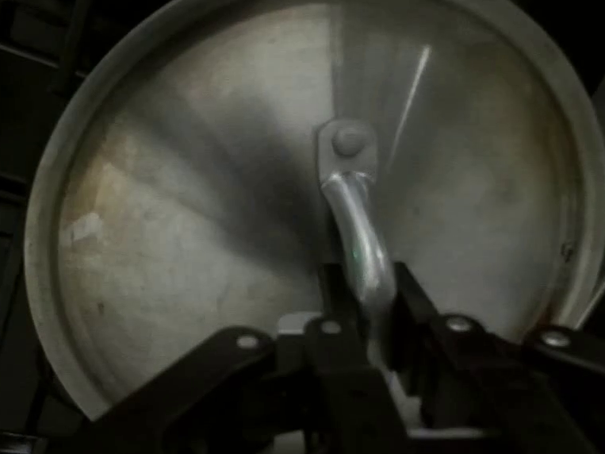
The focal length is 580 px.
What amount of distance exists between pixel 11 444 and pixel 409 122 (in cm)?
42.6

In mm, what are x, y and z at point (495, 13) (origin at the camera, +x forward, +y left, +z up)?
(185, -59, 66)

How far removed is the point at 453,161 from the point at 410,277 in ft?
0.193

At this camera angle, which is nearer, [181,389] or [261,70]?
[181,389]

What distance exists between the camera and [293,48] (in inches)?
7.22

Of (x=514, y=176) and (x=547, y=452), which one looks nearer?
(x=547, y=452)

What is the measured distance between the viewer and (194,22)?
17.7 centimetres

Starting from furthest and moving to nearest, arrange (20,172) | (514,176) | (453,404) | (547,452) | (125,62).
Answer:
(20,172) → (514,176) → (125,62) → (453,404) → (547,452)

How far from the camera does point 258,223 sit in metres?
0.193

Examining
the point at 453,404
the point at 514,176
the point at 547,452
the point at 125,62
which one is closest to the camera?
the point at 547,452

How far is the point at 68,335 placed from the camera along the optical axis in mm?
187

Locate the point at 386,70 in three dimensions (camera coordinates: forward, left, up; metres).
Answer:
(0.188, -0.026, 0.050)

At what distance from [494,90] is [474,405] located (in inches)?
4.95

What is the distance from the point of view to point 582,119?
19.6cm

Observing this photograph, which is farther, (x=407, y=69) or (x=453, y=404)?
(x=407, y=69)

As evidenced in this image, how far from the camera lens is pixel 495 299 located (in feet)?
0.681

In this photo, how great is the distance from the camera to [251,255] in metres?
0.195

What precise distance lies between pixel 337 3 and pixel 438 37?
0.034 metres

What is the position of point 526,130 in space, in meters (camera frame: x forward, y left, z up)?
(0.202, -0.075, 0.032)

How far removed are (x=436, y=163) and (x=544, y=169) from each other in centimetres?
3.9

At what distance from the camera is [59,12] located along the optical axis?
0.322m

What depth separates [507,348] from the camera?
0.418 ft

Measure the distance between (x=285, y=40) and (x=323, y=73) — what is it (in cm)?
1.6
